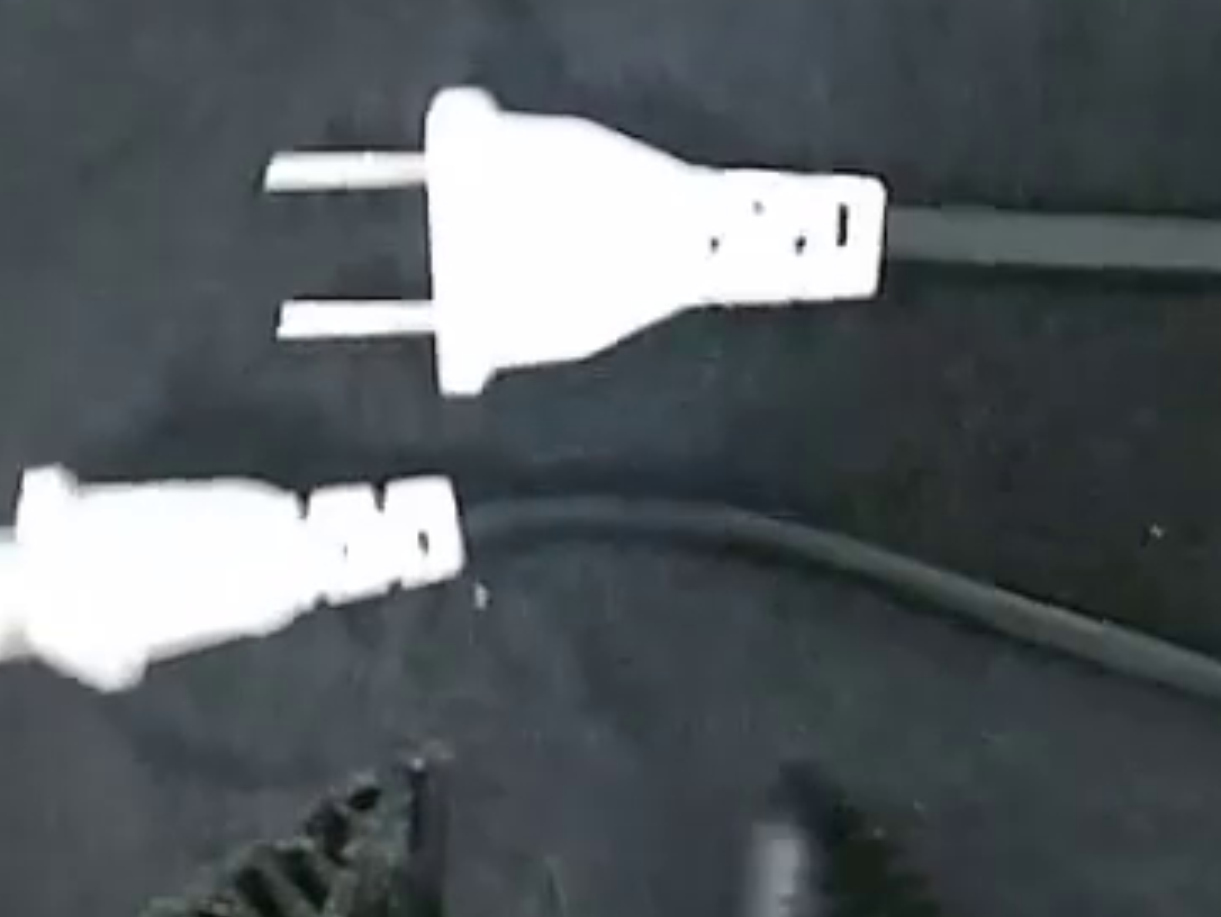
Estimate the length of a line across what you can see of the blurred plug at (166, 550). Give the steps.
Real size ≈ 1.8 cm
Edges: (164, 657), (169, 478)
Size in the image = √((169 − 164)² + (657 − 478)²) = 179 px
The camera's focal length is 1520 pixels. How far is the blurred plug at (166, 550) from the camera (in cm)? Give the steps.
Depth = focal length × real size / size in the image = 1520 × 1.8 / 179 = 15.3 cm
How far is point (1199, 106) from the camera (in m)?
0.13
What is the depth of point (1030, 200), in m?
0.13
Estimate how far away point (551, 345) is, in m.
0.14
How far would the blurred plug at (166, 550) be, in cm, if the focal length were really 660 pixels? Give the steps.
Depth = focal length × real size / size in the image = 660 × 1.8 / 179 = 6.6 cm
